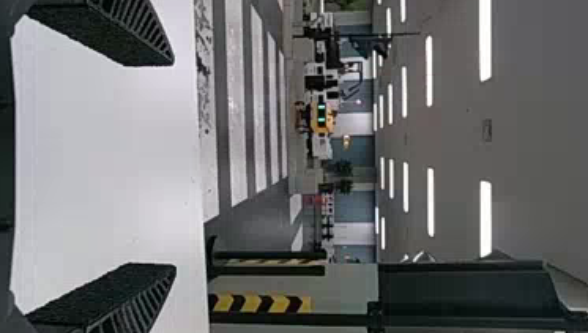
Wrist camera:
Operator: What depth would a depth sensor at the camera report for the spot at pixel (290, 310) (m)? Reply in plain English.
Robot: Roughly 2.21 metres.
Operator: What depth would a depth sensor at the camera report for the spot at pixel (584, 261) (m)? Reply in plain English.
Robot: Roughly 2.34 metres.
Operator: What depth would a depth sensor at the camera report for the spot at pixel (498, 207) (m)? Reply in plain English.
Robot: Roughly 3.61 metres.
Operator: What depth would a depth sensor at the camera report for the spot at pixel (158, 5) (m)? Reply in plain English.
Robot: Roughly 0.49 metres.
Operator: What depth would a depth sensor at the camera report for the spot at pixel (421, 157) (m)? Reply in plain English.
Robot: Roughly 6.96 metres.
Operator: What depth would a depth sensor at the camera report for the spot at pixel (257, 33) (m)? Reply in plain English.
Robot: Roughly 4.28 metres.
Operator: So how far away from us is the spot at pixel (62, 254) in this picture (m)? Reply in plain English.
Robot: It's 0.32 metres away.
